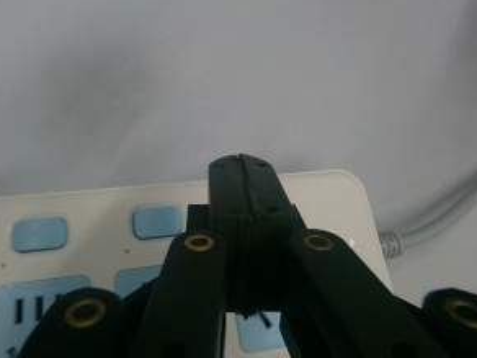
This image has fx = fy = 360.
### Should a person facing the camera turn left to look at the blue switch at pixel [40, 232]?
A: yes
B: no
B

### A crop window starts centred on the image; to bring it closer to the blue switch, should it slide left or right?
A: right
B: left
B

